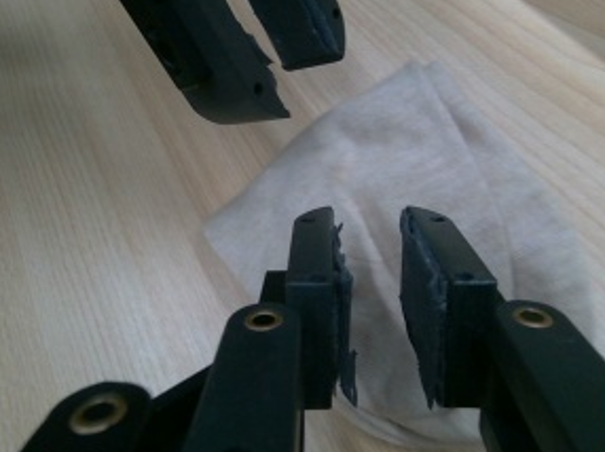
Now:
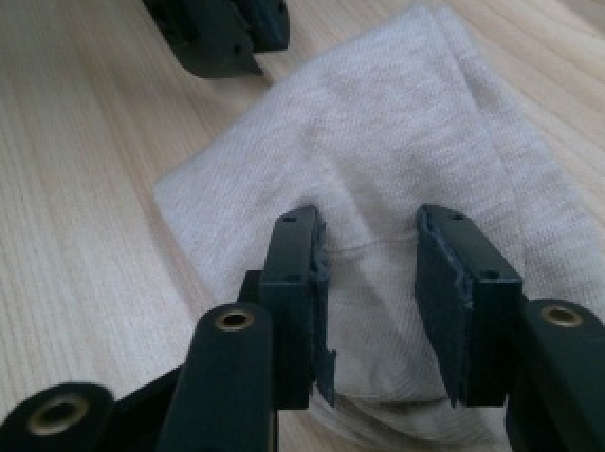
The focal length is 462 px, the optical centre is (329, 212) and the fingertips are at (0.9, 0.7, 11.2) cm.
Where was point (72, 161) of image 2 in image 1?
[143, 195]
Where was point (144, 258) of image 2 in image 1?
[216, 282]
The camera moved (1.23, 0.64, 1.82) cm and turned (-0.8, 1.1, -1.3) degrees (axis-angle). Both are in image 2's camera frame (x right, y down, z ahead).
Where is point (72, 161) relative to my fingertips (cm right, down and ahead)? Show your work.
In image 1: (143, 195)
Lens distortion: small
Without the rotation = (143, 195) rotated by (0.8, -1.1, 1.3) degrees = (133, 184)
Disparity in x = 133 - 72 = 61 px
Pixels from centre = 133 - 329 = -196 px
Depth = (focal length * move right - pixels from centre * move ahead) / disparity = (462 * 1.23 - (-196) * 1.82) / 61 = (568.26 - (-356.72)) / 61 = 924.98 / 61 = 15.2 cm
Right of the camera = (x - centre x) * depth / focal length = (72 - 329) * 15.2 / 462 = -8.5 cm
Down from the camera = (y - centre y) * depth / focal length = (161 - 212) * 15.2 / 462 = -1.7 cm
Offset = (right, down, depth) - fingertips = (-8.5, -1.7, 15.2) - (0.9, 0.7, 11.2) = (-9.4, -2.4, 4.0) cm
If I closed now, would that point be between the fingertips? no
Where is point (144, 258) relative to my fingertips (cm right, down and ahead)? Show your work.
In image 1: (216, 282)
Lens distortion: small
Without the rotation = (216, 282) rotated by (0.8, -1.1, 1.3) degrees = (205, 273)
Disparity in x = 205 - 144 = 61 px
Pixels from centre = 205 - 329 = -124 px
Depth = (focal length * move right - pixels from centre * move ahead) / disparity = (462 * 1.23 - (-124) * 1.82) / 61 = (568.26 - (-225.68)) / 61 = 793.94 / 61 = 13.0 cm
Right of the camera = (x - centre x) * depth / focal length = (144 - 329) * 13.0 / 462 = -5.2 cm
Down from the camera = (y - centre y) * depth / focal length = (258 - 212) * 13.0 / 462 = 1.3 cm
Offset = (right, down, depth) - fingertips = (-5.2, 1.3, 13.0) - (0.9, 0.7, 11.2) = (-6.1, 0.6, 1.8) cm
If I closed now, would that point be between the fingertips? no
